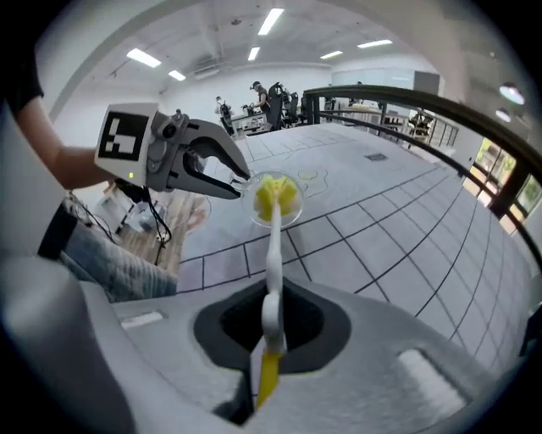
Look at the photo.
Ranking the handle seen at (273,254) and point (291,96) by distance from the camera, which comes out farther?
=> As for the handle seen at (273,254) and point (291,96), the farther away is point (291,96).
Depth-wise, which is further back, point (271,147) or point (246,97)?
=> From the camera's viewpoint, the farther of point (271,147) and point (246,97) is point (246,97).
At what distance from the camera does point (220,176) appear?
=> As far as I can tell, point (220,176) is 36.7 cm from the camera.
